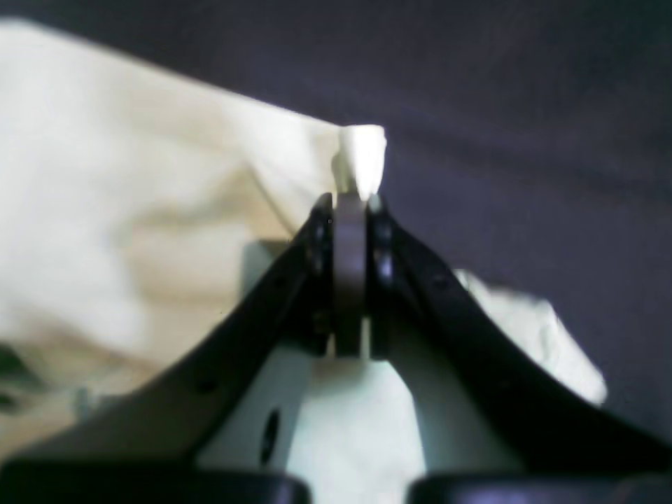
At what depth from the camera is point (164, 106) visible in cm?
13.9

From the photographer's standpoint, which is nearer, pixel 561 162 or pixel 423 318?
pixel 423 318

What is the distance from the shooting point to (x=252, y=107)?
5.54 inches

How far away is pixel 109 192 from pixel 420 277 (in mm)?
119

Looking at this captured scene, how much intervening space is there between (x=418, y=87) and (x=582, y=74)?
6.8cm

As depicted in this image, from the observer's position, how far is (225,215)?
146mm

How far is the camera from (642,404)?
0.177 meters

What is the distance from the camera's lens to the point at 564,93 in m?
0.148

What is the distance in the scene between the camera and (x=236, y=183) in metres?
0.144

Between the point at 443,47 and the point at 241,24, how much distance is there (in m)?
0.074

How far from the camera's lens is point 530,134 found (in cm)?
15.0

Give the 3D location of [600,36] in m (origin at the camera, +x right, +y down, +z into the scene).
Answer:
(0.105, -0.085, 0.145)

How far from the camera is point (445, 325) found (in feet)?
0.229

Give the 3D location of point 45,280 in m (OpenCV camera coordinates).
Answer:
(-0.105, 0.010, 0.145)

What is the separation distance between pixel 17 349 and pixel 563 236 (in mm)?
220

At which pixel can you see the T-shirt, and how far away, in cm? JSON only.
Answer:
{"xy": [83, 211], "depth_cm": 14.2}

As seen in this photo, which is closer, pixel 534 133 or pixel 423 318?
pixel 423 318
